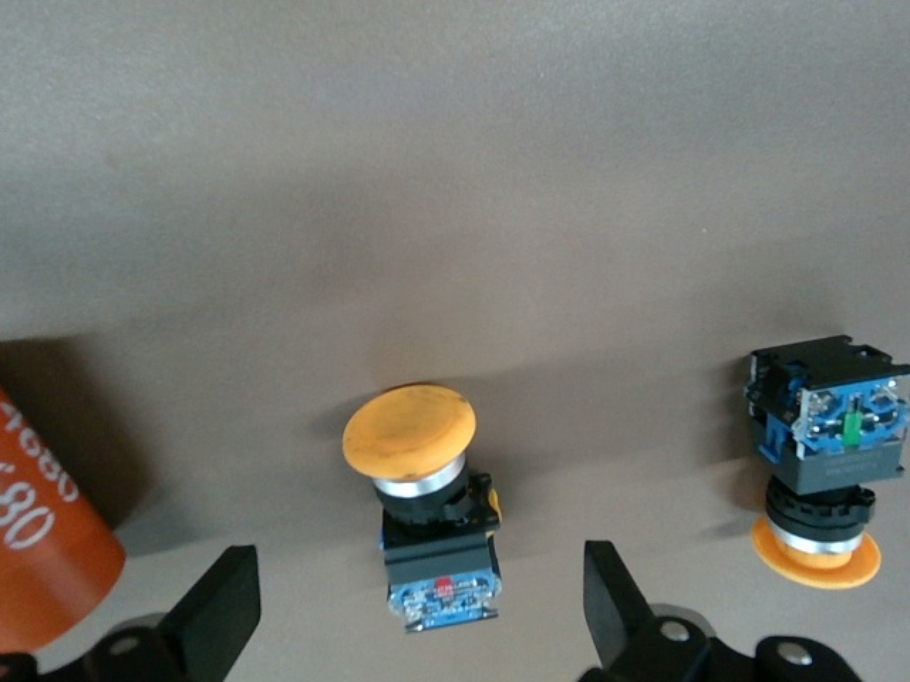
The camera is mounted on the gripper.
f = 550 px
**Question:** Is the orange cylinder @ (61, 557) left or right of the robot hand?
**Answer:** left

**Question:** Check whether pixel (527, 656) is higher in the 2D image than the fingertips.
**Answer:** no

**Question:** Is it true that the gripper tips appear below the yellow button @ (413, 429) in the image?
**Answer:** yes

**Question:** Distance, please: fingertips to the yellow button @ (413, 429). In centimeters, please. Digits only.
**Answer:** 3.9

